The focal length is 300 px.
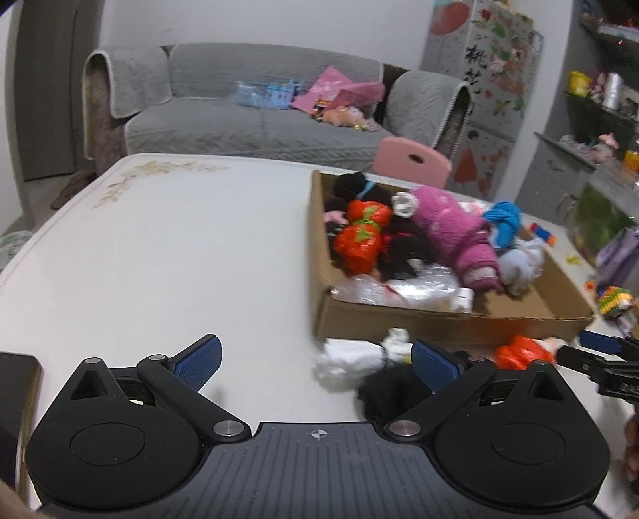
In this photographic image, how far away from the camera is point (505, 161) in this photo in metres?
1.316

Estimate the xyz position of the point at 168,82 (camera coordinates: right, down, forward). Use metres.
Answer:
(-0.767, -0.969, 1.165)

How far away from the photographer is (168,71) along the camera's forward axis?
44.84 inches

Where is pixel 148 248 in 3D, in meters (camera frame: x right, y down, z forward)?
(-0.167, -0.023, 0.260)

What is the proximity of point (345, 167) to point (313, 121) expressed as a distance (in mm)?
256

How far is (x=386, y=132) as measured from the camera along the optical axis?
1.186 m

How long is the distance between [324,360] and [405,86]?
137.6 centimetres

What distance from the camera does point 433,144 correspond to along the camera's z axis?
1019 mm

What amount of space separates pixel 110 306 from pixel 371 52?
1.755 m

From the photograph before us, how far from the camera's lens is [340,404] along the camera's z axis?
178 mm

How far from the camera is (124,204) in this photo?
1.029ft

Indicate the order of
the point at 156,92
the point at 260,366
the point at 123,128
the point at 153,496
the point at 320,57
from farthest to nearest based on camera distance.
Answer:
the point at 320,57, the point at 156,92, the point at 123,128, the point at 260,366, the point at 153,496

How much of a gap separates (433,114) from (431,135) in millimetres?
86

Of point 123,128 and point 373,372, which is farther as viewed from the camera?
point 123,128

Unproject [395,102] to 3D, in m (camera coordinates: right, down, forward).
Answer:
(0.370, -0.812, 1.232)

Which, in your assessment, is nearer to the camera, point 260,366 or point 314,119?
point 260,366

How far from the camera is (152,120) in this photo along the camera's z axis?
92.9cm

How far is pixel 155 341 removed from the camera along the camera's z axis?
0.186 metres

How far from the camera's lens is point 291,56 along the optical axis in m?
1.238

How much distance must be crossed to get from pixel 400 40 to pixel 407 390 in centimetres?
183.9

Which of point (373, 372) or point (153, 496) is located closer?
point (153, 496)

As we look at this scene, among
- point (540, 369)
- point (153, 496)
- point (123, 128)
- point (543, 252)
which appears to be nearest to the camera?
point (153, 496)

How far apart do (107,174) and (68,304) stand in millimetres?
289
